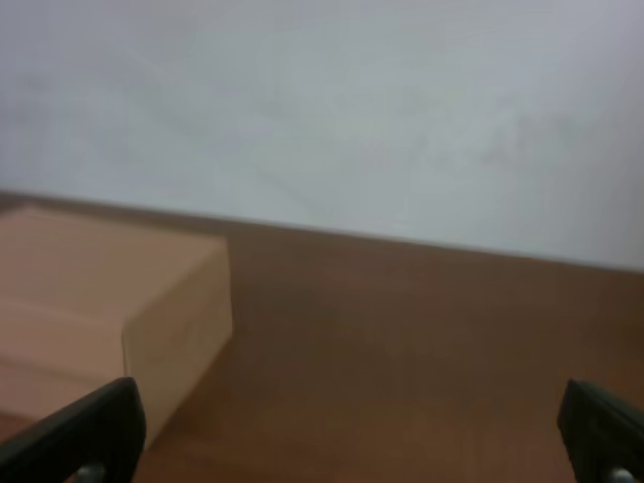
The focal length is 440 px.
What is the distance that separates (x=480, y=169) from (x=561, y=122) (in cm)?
11.2

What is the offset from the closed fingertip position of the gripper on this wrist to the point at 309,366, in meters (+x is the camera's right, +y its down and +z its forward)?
(-0.018, 0.075, 0.289)

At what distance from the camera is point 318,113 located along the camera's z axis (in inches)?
22.74

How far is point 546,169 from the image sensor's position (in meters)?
0.548

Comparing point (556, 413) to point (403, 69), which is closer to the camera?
point (556, 413)

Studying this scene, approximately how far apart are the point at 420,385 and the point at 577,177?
0.370 m

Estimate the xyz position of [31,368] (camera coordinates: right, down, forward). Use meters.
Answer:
(-0.192, 0.084, 0.302)

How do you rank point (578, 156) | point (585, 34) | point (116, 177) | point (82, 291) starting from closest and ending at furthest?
point (82, 291) < point (585, 34) < point (578, 156) < point (116, 177)

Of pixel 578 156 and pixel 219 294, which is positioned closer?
pixel 219 294

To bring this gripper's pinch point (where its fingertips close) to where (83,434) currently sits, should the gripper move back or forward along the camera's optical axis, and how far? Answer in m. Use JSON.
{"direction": "back", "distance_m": 0.018}

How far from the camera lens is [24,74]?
25.15 inches

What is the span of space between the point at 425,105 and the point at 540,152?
0.160m

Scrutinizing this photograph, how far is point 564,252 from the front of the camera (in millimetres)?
592

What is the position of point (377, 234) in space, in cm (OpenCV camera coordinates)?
(8.3, -1.1, 63.7)

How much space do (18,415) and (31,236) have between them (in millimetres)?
134

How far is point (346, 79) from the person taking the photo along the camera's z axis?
552 millimetres

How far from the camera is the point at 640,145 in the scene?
0.511m

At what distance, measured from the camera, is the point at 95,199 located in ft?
2.320

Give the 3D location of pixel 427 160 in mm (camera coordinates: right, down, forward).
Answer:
(142, -109, 575)

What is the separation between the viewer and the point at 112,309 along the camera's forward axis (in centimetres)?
27.6

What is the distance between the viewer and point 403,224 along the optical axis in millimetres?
623

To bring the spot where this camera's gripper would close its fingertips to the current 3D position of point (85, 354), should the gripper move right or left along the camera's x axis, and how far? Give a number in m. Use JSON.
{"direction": "left", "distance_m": 0.151}

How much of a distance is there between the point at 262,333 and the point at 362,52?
0.356m

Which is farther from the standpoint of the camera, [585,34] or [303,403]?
[585,34]

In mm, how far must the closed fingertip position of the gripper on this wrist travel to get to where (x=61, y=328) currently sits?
243

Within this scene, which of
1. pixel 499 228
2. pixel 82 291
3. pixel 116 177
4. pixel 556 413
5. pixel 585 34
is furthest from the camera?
pixel 116 177

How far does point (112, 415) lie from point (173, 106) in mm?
597
